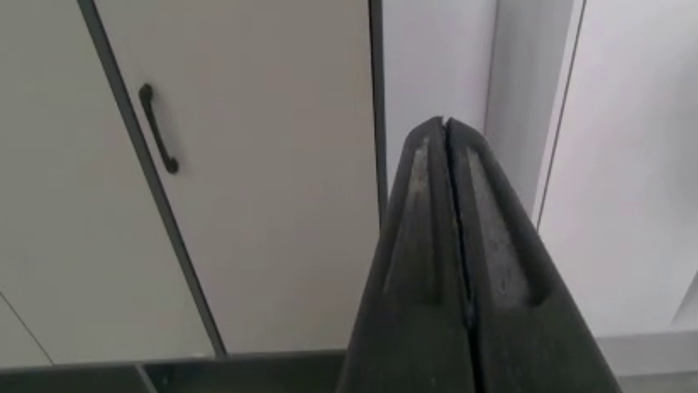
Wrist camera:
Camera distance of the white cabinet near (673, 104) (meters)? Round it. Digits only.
0.51
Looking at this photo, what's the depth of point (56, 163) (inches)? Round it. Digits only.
22
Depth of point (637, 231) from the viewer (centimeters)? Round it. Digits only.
62
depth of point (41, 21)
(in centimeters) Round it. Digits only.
46
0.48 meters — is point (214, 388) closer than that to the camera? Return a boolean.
false
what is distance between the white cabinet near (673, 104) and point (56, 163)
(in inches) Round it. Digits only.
24
